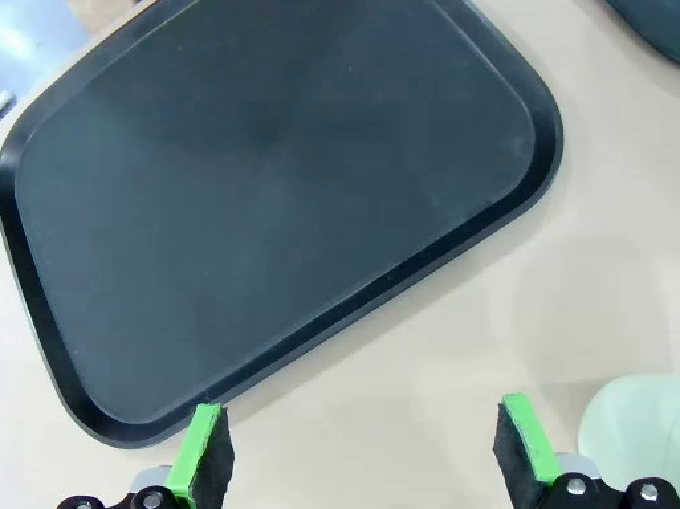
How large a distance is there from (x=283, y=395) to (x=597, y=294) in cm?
18.1

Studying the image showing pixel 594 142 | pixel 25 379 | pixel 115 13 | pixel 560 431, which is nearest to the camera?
pixel 560 431

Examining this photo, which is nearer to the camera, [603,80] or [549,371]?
[549,371]

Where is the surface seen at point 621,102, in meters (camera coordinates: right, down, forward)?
(0.171, -0.096, 0.250)

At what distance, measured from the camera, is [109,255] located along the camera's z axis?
28.0 cm

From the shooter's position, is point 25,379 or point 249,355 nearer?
point 249,355

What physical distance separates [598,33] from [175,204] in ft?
0.953

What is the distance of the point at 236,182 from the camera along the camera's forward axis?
0.274 metres

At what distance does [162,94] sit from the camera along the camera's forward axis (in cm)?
29.4

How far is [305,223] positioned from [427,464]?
0.481 feet

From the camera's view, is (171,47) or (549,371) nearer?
(549,371)

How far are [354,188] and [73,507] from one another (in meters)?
0.211

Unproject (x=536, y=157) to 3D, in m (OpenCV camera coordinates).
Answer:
(0.108, -0.055, 0.248)

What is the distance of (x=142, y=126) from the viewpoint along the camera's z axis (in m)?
0.292

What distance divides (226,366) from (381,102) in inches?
6.83

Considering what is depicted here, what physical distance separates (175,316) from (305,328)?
0.257 ft

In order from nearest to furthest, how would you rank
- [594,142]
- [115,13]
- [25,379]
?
[594,142] → [25,379] → [115,13]

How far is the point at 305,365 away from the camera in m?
0.254

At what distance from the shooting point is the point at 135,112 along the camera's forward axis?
0.295m

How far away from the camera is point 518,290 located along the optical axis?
24.3 centimetres

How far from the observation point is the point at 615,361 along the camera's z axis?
228 mm

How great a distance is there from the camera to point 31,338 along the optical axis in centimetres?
28.4

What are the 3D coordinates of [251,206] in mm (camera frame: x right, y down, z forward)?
(-51, -28, 270)
